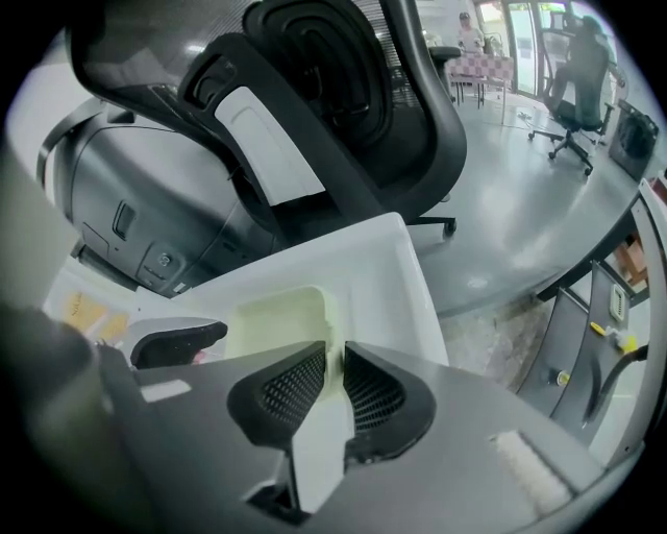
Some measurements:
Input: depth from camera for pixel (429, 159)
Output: 16.5 centimetres, roughly.
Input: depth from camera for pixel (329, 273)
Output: 13.5 centimetres or so.
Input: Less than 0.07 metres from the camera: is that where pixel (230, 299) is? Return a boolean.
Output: false
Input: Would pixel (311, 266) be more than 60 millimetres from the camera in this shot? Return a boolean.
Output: true
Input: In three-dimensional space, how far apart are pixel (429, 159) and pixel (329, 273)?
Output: Roughly 19.5 centimetres.
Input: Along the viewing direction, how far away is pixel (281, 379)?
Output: Roughly 6.4 centimetres from the viewpoint.
